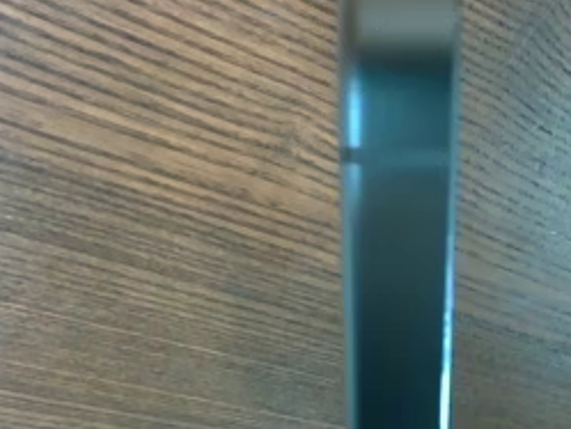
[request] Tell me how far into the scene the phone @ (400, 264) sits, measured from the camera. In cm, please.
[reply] 6 centimeters
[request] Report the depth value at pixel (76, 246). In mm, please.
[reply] 164 millimeters
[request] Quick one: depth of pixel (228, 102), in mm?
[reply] 155 millimeters
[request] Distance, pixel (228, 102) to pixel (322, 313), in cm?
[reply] 6 centimeters
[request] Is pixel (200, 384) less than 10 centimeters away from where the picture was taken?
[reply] no
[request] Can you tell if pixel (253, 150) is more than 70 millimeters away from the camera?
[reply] yes
